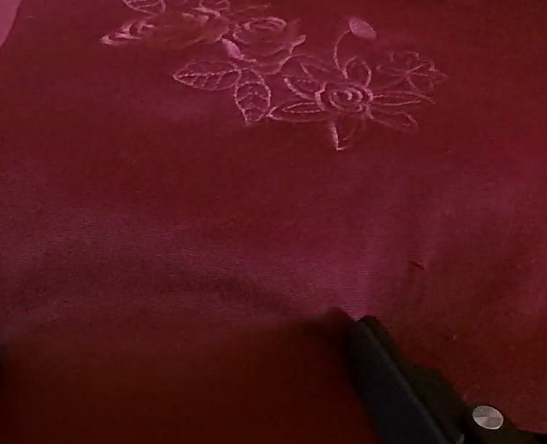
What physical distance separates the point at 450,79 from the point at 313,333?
0.134 meters

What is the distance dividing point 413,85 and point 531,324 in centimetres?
10.5

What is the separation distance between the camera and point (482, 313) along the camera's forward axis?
5.19 inches

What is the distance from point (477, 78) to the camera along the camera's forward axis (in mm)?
190

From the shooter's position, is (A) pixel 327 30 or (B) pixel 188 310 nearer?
(B) pixel 188 310

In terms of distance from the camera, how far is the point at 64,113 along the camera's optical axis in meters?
0.132

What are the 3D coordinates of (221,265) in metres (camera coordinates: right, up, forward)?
(-0.013, -0.011, 0.117)

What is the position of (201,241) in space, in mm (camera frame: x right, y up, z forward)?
(-19, -5, 117)

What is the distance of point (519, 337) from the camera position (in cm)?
12.9

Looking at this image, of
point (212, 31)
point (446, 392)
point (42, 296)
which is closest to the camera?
point (446, 392)

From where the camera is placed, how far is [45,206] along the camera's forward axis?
0.367 feet

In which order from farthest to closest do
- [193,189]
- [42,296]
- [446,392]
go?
[193,189] > [42,296] > [446,392]

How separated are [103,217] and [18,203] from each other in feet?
0.084

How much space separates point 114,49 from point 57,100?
35 millimetres

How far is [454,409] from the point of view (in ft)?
0.256

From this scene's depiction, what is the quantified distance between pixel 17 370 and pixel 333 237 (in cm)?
9.3

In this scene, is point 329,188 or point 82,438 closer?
point 82,438

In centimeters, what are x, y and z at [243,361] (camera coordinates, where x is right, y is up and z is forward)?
(-0.7, -3.5, 10.8)

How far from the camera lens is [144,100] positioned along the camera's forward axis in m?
0.143

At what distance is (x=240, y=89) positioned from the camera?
0.154 metres

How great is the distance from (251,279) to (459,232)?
74 mm

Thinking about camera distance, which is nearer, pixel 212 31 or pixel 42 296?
pixel 42 296

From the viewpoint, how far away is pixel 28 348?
0.098m
